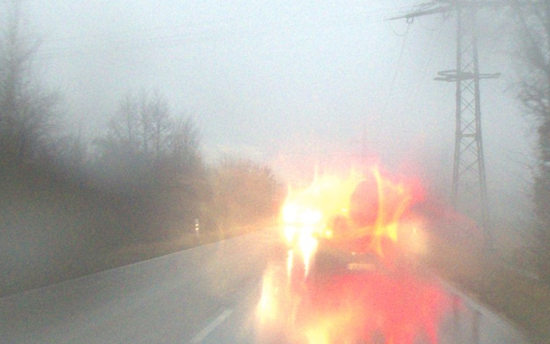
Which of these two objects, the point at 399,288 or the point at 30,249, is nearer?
the point at 399,288

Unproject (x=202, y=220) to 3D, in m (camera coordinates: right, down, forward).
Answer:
(-3.11, 2.04, 45.09)

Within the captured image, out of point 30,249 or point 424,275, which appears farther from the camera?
point 30,249

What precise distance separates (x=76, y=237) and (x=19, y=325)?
81.0ft

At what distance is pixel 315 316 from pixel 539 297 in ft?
12.4

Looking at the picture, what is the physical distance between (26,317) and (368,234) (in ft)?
19.6

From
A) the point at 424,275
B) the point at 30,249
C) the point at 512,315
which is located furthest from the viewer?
the point at 30,249

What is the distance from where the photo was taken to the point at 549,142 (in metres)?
25.4

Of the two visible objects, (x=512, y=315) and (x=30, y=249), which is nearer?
(x=512, y=315)

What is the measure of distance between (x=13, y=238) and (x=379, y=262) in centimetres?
1749

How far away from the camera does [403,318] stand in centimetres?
1736

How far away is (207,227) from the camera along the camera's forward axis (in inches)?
1776

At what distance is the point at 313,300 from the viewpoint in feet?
56.5

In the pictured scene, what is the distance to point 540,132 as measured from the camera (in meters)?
25.3

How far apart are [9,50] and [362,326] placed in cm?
1842

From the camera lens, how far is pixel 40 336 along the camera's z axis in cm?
1245

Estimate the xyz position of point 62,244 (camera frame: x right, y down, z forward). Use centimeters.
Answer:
(-723, 238, 3570)

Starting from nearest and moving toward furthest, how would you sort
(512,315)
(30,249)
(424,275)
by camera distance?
1. (512,315)
2. (424,275)
3. (30,249)

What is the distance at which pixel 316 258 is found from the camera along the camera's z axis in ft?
57.3

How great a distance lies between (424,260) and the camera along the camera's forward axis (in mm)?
17384

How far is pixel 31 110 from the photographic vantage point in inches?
1286

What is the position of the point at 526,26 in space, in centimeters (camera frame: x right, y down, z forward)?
(640, -355, 2575)

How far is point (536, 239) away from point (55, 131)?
16.0 metres
